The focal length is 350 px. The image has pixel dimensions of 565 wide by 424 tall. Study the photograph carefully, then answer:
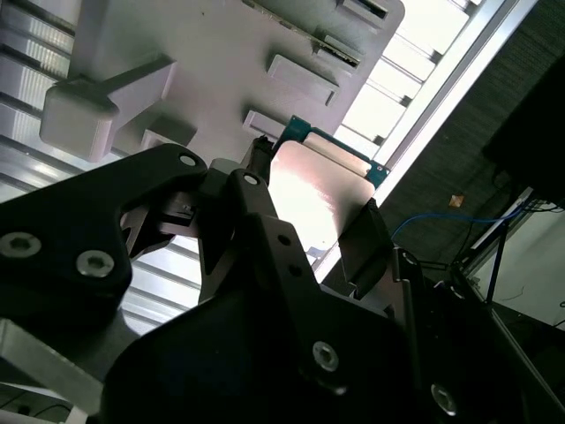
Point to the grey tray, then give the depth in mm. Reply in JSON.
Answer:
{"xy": [221, 63], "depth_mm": 274}

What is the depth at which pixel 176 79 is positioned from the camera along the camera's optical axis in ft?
0.919

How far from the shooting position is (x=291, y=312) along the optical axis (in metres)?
0.069

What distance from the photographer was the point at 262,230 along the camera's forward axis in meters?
0.089

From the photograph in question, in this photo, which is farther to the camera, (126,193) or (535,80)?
(535,80)

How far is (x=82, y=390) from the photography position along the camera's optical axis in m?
0.059

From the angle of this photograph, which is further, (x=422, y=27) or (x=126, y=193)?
(x=422, y=27)

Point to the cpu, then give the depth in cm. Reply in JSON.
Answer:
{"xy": [317, 191], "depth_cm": 15.0}

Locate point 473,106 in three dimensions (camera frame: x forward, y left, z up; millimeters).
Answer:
(1086, -602, 323)

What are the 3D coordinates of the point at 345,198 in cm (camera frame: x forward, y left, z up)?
(15.1, -2.8, 0.5)

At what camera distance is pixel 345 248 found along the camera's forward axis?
0.495ft

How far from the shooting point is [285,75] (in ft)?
0.888

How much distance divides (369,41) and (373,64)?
1.7 cm

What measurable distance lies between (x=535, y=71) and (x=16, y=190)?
4.271 ft

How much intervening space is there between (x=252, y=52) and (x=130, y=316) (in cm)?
34.5

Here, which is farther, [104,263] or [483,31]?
[483,31]

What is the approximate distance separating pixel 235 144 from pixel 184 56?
80 mm

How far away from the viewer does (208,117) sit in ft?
0.970

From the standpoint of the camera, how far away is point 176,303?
0.428 m
